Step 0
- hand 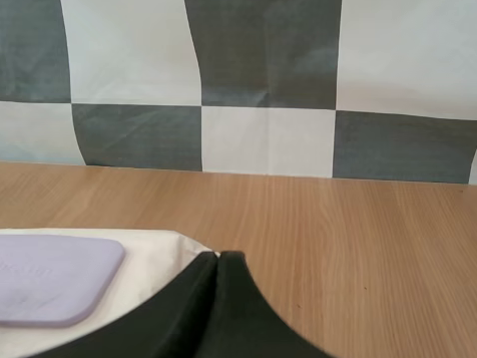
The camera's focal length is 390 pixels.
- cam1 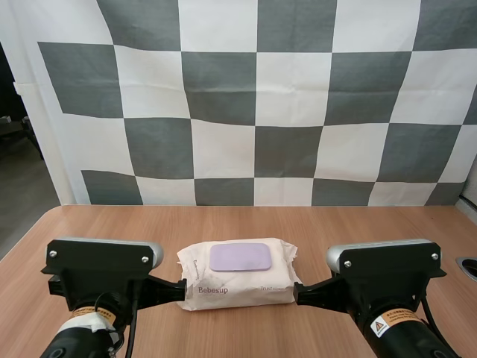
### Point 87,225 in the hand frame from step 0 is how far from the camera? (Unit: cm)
Estimated at 39.4 cm.

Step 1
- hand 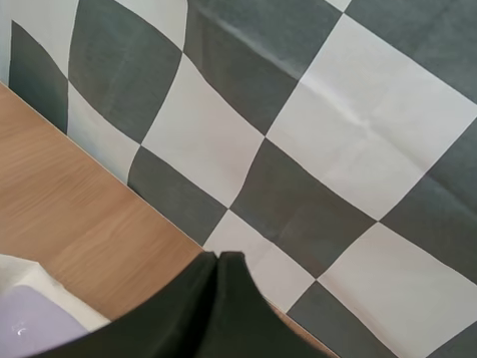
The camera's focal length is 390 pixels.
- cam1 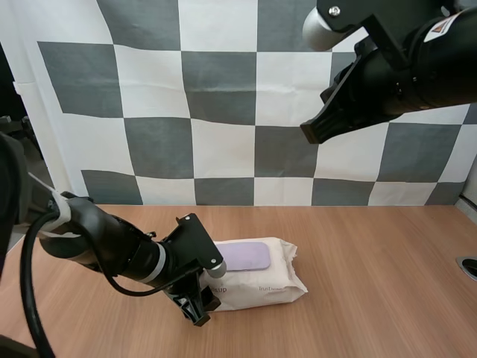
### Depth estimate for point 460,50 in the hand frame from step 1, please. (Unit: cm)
Roughly 32.0 cm.

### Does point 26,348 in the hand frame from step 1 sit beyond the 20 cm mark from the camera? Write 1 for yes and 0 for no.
1

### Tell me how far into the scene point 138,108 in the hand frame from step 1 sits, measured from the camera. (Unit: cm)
55.0 cm, roughly.

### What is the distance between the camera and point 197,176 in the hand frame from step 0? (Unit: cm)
Around 46.0 cm.

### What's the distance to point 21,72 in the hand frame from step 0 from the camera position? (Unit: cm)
Looks like 47.0 cm.

